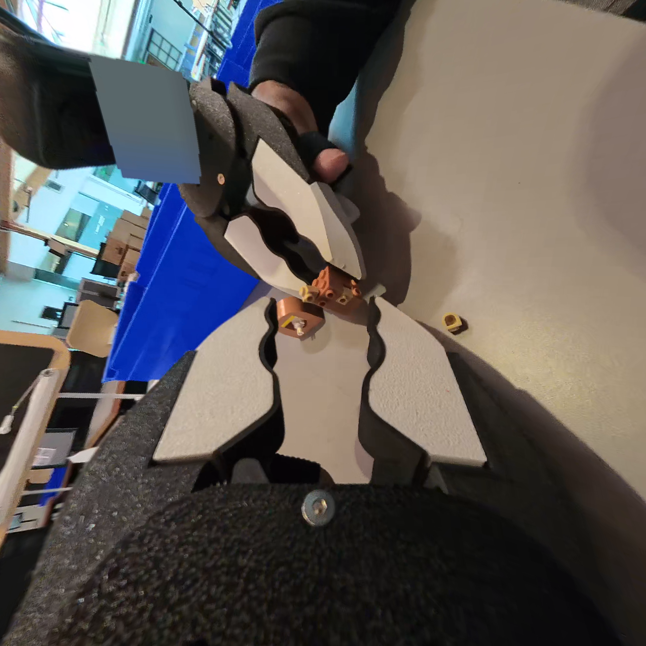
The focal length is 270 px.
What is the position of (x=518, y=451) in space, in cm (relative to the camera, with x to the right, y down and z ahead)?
(4.5, 3.0, 6.2)

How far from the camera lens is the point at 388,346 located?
9.4 centimetres

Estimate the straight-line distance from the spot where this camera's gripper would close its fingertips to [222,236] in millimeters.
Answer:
96

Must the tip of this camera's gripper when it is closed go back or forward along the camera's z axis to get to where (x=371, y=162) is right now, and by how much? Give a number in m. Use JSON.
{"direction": "forward", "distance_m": 0.085}

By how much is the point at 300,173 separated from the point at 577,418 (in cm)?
15.8

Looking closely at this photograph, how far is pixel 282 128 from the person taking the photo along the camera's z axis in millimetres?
138

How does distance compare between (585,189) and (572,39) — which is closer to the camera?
(585,189)

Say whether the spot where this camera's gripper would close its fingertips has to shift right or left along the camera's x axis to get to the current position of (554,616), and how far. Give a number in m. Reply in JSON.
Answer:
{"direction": "right", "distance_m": 0.033}

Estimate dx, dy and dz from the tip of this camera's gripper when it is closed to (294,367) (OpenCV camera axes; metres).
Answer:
(-0.024, 0.048, 0.086)

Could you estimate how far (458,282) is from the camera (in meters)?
0.14

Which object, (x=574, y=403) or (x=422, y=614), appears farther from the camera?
(x=574, y=403)

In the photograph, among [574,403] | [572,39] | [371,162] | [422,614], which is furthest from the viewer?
[371,162]

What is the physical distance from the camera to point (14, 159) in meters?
4.62

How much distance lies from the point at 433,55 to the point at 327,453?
0.30 metres

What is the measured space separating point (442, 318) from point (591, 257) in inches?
2.32

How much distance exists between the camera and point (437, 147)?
180mm

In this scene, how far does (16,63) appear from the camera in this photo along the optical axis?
0.10 meters

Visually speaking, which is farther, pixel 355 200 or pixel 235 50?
pixel 235 50

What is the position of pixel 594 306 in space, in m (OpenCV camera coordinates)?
(0.102, -0.006, 0.102)

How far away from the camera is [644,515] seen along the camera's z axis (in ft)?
0.27

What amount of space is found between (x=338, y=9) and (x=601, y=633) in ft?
1.11

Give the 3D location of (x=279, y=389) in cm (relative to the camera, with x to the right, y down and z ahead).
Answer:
(-1.3, 1.9, 7.8)

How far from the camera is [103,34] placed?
420.6 cm

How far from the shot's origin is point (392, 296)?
17.3cm

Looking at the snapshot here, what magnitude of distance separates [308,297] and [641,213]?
0.443ft

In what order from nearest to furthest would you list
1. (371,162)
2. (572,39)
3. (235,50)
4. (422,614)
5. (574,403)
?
1. (422,614)
2. (574,403)
3. (572,39)
4. (371,162)
5. (235,50)

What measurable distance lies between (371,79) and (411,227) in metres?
0.20
